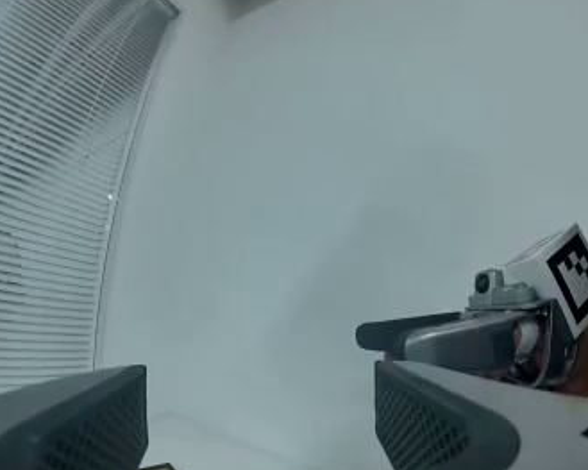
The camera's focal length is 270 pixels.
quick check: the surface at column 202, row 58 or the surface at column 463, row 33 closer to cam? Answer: the surface at column 463, row 33
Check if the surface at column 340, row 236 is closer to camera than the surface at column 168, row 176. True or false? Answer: true
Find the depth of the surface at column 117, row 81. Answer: 28.6 inches
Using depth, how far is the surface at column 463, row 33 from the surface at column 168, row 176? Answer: 44.6 inches
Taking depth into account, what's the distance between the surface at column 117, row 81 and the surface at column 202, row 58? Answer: 19.8 inches
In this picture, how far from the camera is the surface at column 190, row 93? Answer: 40.0 inches
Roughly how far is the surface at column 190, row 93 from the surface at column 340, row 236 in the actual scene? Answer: 34.4 inches
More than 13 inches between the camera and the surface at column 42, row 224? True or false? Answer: true
